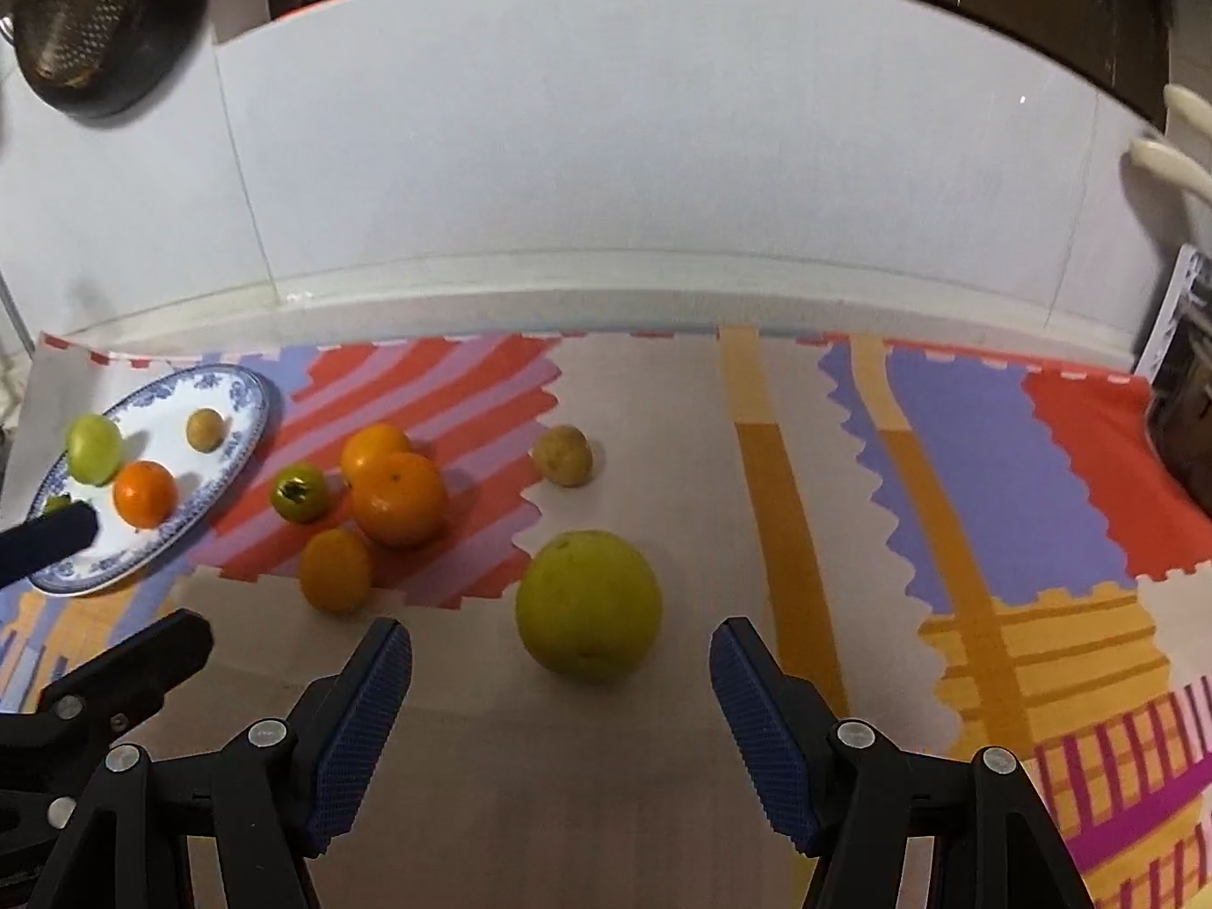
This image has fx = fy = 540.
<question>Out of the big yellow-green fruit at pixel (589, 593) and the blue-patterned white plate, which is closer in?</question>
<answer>The big yellow-green fruit</answer>
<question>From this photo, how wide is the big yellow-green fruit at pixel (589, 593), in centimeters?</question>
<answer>4.7 cm</answer>
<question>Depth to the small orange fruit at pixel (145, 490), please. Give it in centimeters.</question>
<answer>23.3 cm</answer>
